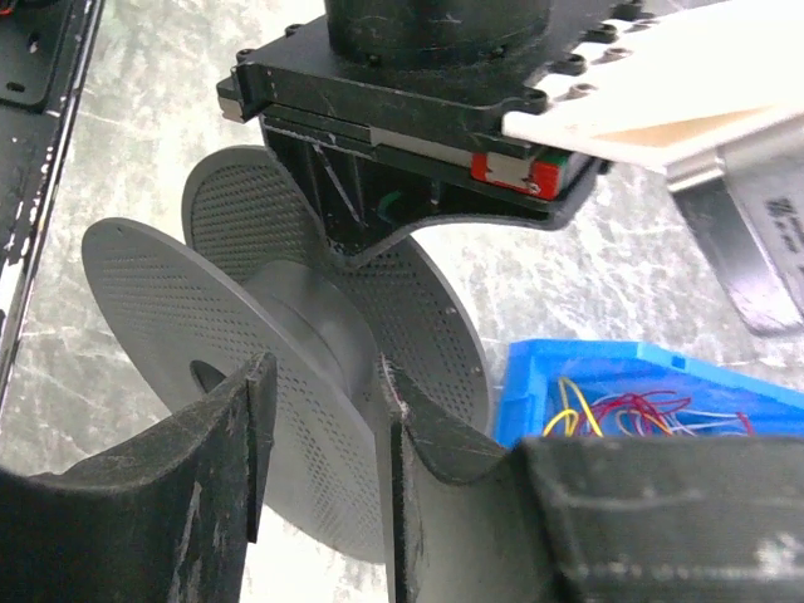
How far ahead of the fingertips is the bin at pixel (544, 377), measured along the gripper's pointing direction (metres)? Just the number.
0.117
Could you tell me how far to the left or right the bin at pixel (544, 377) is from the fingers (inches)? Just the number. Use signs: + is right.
5.6
